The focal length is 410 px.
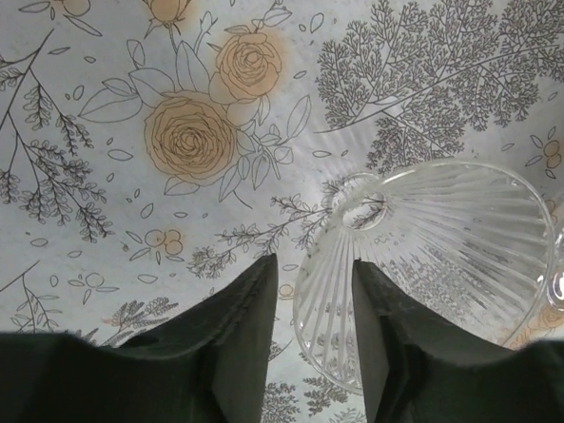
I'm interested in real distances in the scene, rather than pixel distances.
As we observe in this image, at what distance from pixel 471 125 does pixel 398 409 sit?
17.1 centimetres

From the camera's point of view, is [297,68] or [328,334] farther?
[328,334]

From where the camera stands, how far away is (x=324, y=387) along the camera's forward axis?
25.3cm

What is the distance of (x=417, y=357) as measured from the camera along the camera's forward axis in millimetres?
60

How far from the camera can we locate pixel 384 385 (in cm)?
7.6

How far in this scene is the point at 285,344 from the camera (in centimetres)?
23.6

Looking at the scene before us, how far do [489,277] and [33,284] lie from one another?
24.4cm

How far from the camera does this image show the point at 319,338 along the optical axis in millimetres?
236

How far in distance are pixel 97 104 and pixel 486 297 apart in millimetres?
234

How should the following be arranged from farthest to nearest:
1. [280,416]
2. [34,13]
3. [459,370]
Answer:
[280,416], [34,13], [459,370]

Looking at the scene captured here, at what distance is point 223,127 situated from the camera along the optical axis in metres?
0.185

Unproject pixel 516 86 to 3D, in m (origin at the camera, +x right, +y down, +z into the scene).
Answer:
(0.117, -0.062, 0.193)

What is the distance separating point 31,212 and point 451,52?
20.2 cm

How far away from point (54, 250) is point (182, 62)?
10.5cm

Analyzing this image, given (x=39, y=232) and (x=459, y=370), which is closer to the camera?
(x=459, y=370)

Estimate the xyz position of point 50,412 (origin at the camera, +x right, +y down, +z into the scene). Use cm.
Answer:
(-1.8, 1.5, 3.3)

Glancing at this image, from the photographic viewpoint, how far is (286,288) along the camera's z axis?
0.727 ft

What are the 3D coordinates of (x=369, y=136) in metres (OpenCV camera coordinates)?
(0.042, -0.036, 0.194)

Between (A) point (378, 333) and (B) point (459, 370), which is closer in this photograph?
(B) point (459, 370)

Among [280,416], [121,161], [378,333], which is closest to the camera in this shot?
[378,333]

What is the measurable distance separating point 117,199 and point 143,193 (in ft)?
0.038

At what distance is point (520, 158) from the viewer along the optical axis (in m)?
0.208

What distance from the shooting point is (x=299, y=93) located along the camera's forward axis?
0.601 ft
